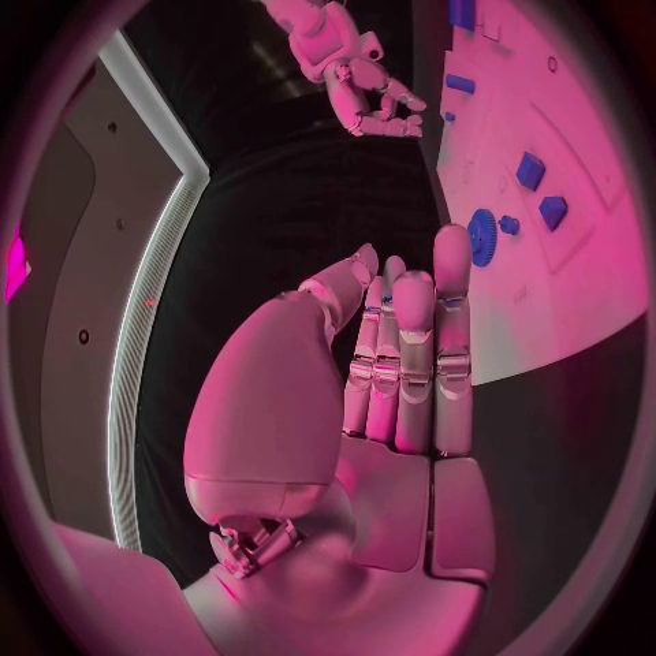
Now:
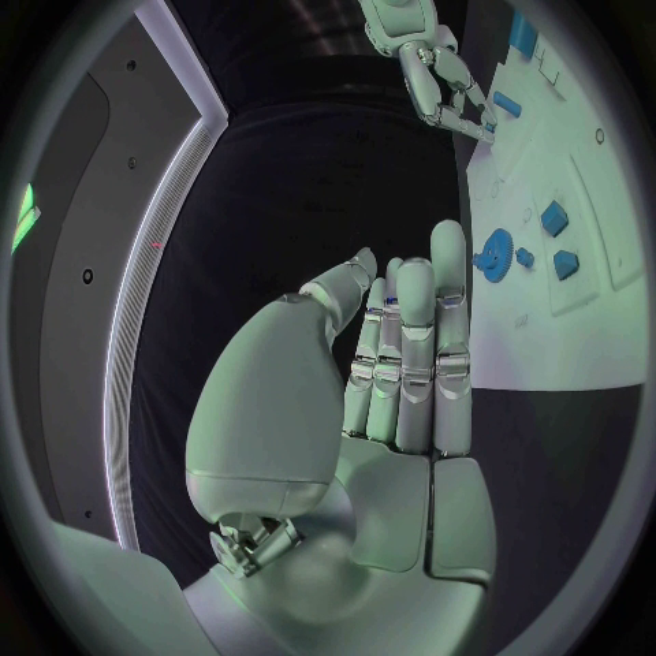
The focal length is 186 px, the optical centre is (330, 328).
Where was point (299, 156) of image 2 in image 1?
[279, 198]
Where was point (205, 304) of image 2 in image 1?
[201, 356]
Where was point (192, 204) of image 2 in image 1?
[181, 260]
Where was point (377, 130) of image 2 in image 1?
[349, 157]
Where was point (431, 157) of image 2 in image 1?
[403, 171]
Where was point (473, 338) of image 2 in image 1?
[472, 334]
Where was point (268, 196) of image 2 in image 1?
[252, 241]
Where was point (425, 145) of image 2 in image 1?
[397, 160]
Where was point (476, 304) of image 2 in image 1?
[471, 297]
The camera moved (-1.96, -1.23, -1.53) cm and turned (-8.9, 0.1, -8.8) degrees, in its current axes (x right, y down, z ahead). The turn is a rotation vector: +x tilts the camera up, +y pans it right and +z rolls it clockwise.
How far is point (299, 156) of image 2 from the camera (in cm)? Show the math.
In image 1: (279, 198)
Lens distortion: too large to triangulate
Estimated depth ≈ 76.9 cm
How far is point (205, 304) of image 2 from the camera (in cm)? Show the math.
In image 1: (201, 356)
Lens distortion: too large to triangulate
Estimated depth ≈ 78.6 cm
